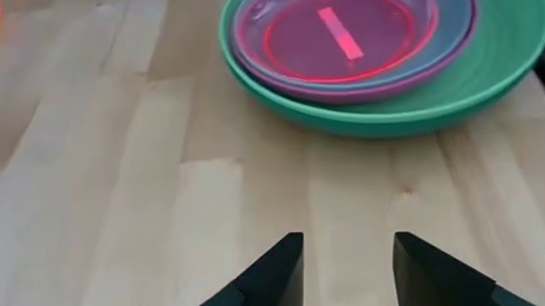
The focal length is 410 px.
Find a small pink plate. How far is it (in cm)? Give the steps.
Location: (338, 29)
Edge pixels: (238, 24), (436, 24)
Span in the image = 436 - 238 = 198 px
Physical span ≈ 15.1 cm
Distance = focal length * physical span / span in the image = 410 * 15.1 / 198 = 31.3 cm
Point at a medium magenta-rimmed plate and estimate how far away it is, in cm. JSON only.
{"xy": [450, 39], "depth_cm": 28.7}
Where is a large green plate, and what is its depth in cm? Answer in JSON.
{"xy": [494, 63], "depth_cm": 29.0}
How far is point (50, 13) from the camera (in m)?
0.447
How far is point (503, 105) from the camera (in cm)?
30.6
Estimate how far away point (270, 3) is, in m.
0.339
